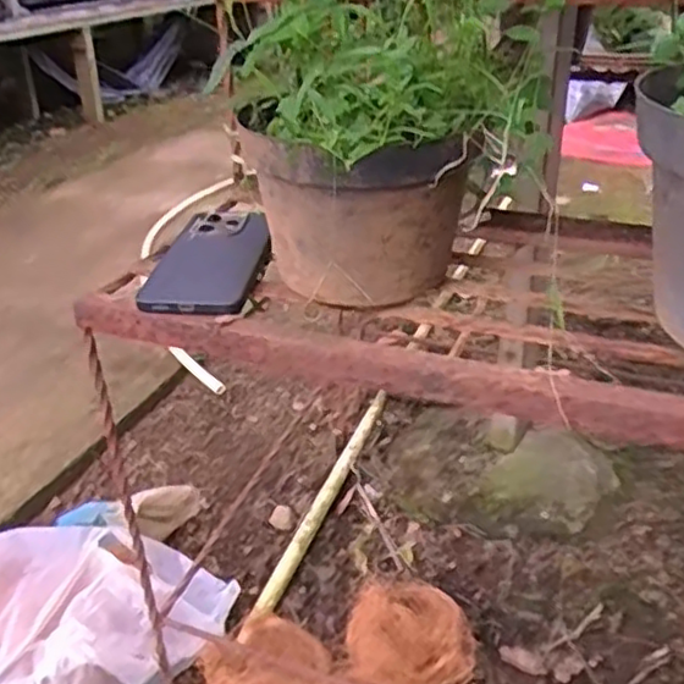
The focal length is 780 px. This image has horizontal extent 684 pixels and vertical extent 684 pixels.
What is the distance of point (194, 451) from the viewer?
1235mm

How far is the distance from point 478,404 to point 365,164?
162 millimetres

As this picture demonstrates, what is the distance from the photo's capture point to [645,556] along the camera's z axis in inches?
39.39

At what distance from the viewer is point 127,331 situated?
0.571m

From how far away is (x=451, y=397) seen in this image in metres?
0.492

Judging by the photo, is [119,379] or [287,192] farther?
[119,379]

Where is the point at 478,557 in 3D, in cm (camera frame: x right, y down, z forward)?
(17.3, 27.5, 100.9)

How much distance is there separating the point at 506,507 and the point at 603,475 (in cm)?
16.0

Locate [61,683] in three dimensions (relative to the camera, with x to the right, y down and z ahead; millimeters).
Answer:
(-281, 342, 786)

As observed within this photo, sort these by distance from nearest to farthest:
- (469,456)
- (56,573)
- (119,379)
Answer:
(56,573), (469,456), (119,379)

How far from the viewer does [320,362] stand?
1.688ft

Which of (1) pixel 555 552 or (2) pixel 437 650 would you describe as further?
(1) pixel 555 552

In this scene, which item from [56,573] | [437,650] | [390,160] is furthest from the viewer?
[56,573]

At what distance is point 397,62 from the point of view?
1.512ft

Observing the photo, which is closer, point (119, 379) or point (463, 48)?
point (463, 48)

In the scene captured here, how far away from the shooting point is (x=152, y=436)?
1.250 metres

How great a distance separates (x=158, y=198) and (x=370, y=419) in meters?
1.618

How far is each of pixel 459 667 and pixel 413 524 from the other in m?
0.263

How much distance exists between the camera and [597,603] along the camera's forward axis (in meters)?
0.943

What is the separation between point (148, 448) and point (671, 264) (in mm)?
931

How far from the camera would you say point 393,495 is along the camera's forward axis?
1.099 m

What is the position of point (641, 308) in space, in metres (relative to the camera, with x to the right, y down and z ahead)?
(0.212, -0.024, 0.559)

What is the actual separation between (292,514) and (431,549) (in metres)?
0.192
